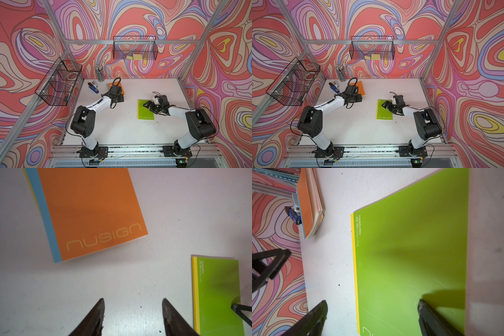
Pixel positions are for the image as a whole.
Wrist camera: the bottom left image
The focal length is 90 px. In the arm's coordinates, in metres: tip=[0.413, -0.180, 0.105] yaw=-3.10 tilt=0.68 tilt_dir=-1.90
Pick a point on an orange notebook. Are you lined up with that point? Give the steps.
Orange notebook: at (91, 211)
Going straight down, the gripper lands at: (119, 286)
Error right in the image ≈ -0.053 m
Error up in the image ≈ 0.120 m
Image right, in the arm's axes = (cos(yaw), sin(yaw)) = (cos(-3.10), sin(-3.10)) = (-0.999, -0.042)
Image up, in the arm's axes = (-sin(yaw), cos(yaw)) = (0.042, -0.999)
Move = error right × image right + error up × image up = -0.053 × (-0.999, -0.042) + 0.120 × (0.042, -0.999) = (0.058, -0.118) m
New position = tip + move = (0.413, -0.180) + (0.058, -0.118) = (0.471, -0.298) m
Length of the move = √(0.058² + (-0.118)²) = 0.131 m
Lined up (within 0.02 m)? 0.131 ≥ 0.02, so no
